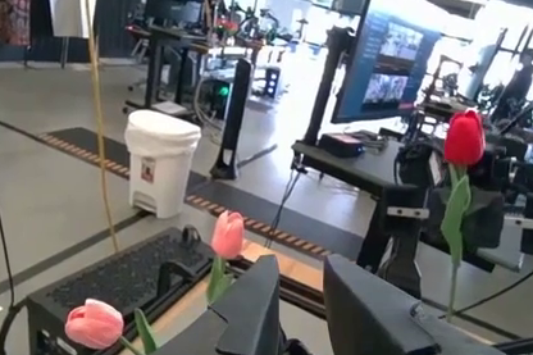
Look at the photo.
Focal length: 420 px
end effector lateral offset to the green leaf at [145, 328] = Left by 12.1 cm
hand lateral shift for the red tulip at [467, 135] = Right by 16.3 cm
gripper advance needed to reach the red tulip at [467, 135] = 25.8 cm
range to the green leaf at [145, 328] = 38.6 cm
up/down move to align with the green leaf at [145, 328] (tool frame) = Down by 18.1 cm
